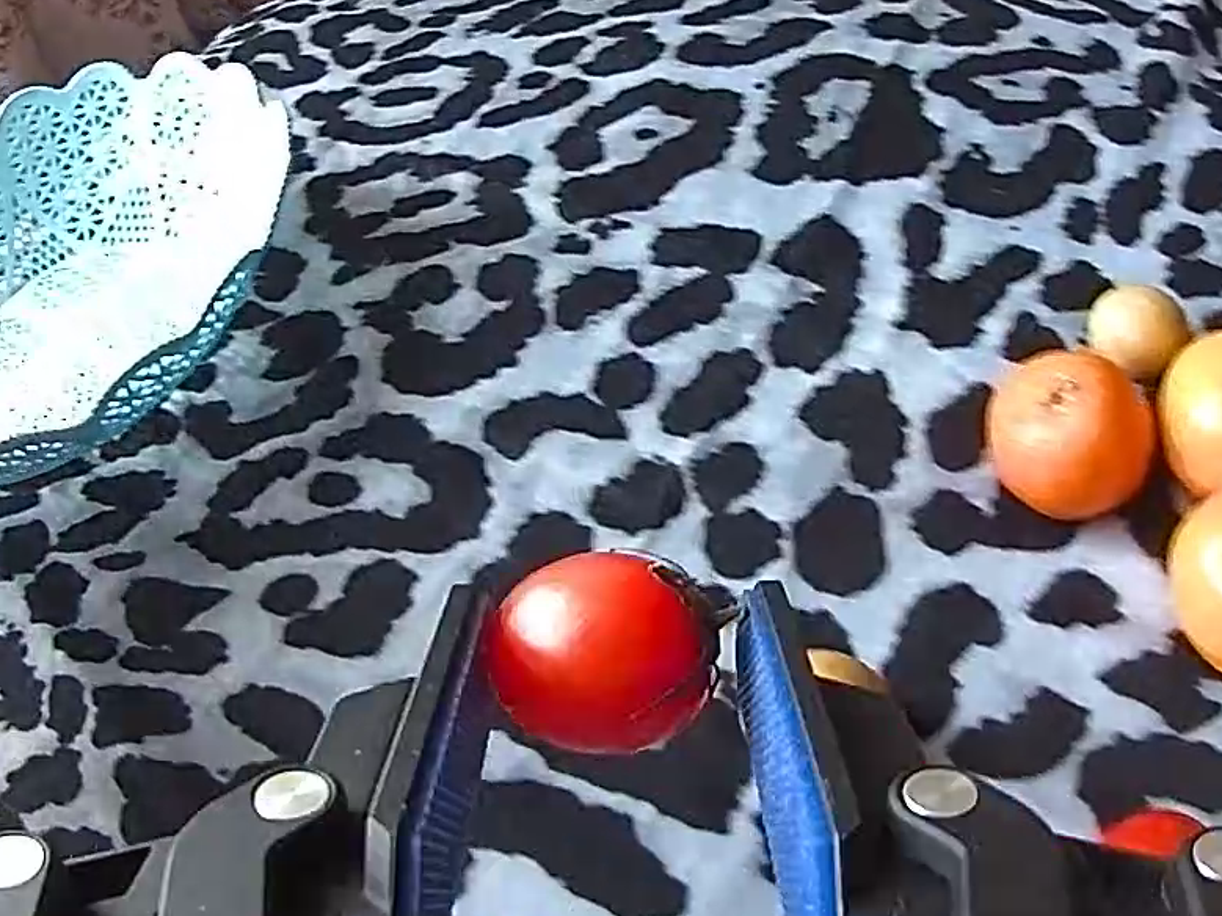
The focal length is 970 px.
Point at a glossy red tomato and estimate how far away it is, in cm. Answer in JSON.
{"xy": [601, 648], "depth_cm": 11.0}
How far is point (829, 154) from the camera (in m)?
0.32
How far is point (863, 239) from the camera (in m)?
0.29
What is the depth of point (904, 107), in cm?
32.2
